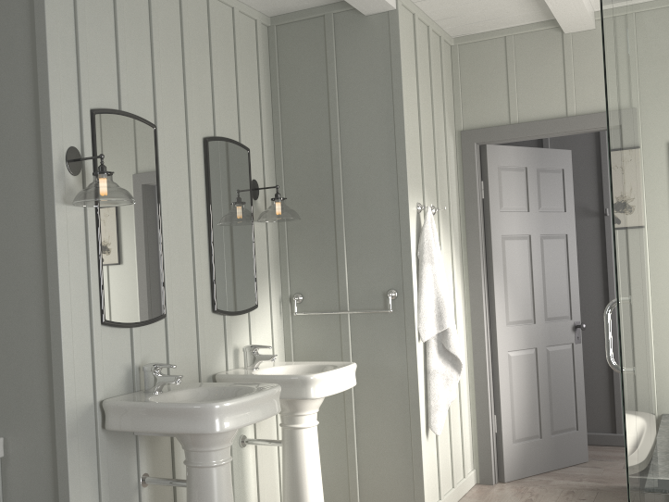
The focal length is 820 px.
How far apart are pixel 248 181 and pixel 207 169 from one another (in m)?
0.39

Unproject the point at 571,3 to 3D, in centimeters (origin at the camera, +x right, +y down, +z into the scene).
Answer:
(123, -129, 438)

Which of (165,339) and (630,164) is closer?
(630,164)

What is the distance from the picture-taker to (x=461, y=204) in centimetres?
517

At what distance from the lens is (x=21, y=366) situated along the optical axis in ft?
9.80

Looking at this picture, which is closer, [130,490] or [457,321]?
[130,490]

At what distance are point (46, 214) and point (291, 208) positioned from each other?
179cm

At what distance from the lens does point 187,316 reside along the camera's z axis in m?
3.66

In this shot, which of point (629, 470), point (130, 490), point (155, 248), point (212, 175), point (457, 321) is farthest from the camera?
point (457, 321)

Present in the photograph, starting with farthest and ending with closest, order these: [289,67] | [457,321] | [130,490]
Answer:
1. [457,321]
2. [289,67]
3. [130,490]

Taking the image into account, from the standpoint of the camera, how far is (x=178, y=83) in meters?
3.72

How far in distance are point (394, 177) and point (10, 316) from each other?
6.83ft

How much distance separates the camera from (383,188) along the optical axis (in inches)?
169

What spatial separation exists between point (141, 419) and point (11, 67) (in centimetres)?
140

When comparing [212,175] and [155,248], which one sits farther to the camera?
[212,175]

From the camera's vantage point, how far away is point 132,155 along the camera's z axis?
334 cm

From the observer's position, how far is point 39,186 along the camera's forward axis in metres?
2.96

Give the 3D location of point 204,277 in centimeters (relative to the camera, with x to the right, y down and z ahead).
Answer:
(-61, 12, 381)

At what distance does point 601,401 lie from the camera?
20.0ft

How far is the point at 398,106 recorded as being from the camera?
4.27 meters

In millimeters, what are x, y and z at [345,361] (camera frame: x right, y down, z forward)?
(57, 591, 4362)

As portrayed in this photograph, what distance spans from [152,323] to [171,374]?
26cm

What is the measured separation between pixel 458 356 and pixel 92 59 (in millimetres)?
2348
